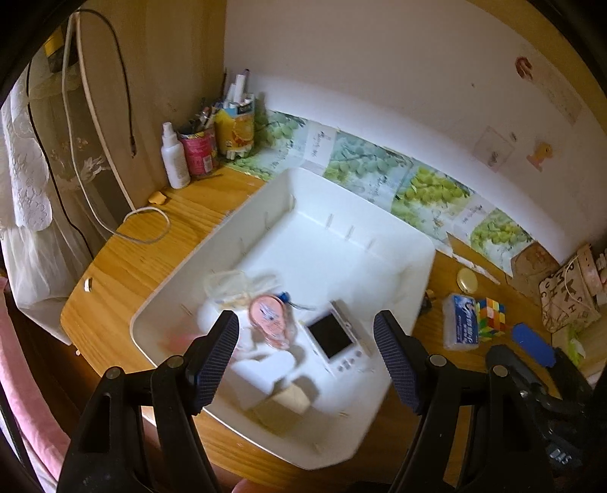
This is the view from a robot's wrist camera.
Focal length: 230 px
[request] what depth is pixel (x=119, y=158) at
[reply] 25.6 cm
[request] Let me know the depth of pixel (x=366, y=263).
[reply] 35.8 cm
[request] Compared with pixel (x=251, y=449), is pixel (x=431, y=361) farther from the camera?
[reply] nope
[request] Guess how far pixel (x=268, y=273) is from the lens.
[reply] 32.6 cm
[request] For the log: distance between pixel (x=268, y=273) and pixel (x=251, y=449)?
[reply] 24.1 cm
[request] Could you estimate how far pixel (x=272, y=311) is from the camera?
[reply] 28.1 cm
